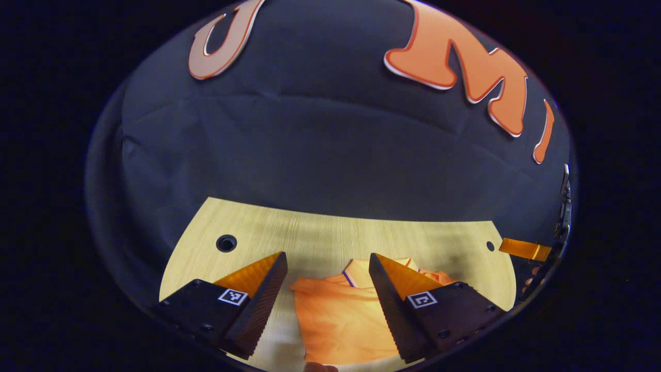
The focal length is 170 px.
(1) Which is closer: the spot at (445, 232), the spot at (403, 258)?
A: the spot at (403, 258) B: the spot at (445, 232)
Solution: A: the spot at (403, 258)
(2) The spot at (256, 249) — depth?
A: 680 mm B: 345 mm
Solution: B: 345 mm
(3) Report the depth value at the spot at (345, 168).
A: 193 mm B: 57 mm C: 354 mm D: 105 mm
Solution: C: 354 mm
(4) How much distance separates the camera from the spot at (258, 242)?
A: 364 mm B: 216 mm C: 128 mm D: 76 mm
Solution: A: 364 mm
